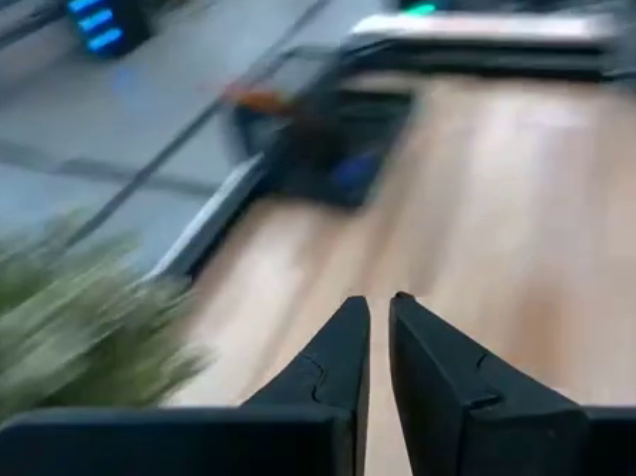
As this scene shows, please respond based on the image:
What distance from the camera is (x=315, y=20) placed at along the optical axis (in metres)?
2.939

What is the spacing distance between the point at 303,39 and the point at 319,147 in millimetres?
2578

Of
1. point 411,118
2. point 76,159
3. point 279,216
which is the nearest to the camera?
point 279,216

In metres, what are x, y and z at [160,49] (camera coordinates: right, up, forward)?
(-1.002, 1.206, 2.979)

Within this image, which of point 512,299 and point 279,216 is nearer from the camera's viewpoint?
point 512,299

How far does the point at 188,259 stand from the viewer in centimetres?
38.0

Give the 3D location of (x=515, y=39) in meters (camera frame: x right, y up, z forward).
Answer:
(0.240, 0.242, 0.543)

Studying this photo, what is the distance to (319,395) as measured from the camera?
0.061 meters

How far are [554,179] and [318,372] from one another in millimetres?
387

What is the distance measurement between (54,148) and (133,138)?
392 mm

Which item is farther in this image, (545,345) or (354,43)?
(354,43)

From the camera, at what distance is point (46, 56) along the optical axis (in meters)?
3.123

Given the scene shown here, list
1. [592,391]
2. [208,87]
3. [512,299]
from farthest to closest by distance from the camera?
[208,87], [512,299], [592,391]

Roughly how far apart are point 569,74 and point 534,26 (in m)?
0.127

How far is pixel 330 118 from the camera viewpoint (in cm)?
42.7

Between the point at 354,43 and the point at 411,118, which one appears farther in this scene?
the point at 354,43

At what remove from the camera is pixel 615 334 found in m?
0.282

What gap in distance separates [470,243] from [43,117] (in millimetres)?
2761

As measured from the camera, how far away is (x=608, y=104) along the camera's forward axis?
1.478 ft

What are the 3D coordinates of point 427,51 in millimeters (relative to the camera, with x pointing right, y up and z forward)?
(139, 235, 574)

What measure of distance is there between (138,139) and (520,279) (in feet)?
7.161

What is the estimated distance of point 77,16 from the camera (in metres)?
2.835

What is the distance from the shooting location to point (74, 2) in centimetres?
277.8
